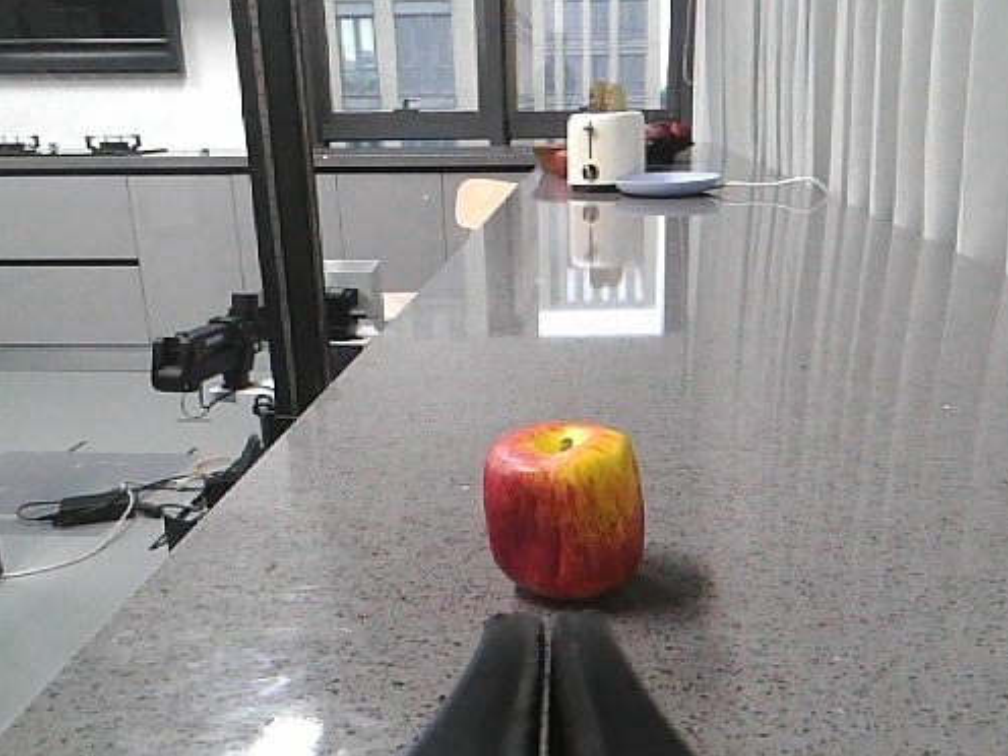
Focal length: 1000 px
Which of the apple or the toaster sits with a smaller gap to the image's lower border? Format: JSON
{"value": "the apple"}
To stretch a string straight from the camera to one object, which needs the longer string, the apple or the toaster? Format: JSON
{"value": "the toaster"}
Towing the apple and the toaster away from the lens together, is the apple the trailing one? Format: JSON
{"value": "yes"}
